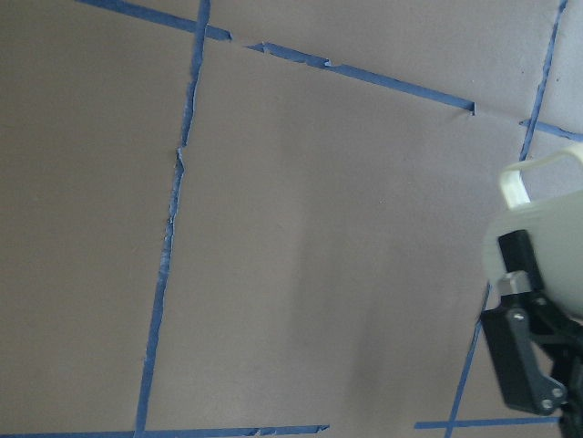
What is the distance between the camera and the spot at 218,354 (cm)? Digits only.
43.7
Farther one, the spot at 582,356 or the spot at 435,15?
spot at 435,15
Where along the depth axis is the spot at 178,364, counting from the camera (cm)? Digits only.
42.5
Determine the distance from the spot at 218,354 to the spot at 582,356. Report lengths in cm. Digits only.
31.6
Camera distance of the spot at 141,128 (cm)? Digits only.
37.1
Is it the case that the spot at 199,239 lies farther from the camera than the spot at 389,376? Return a boolean.
False
Kindly provide the distance between the spot at 389,376 and the spot at 178,364. Report lengths in cm. Digits only.
25.2
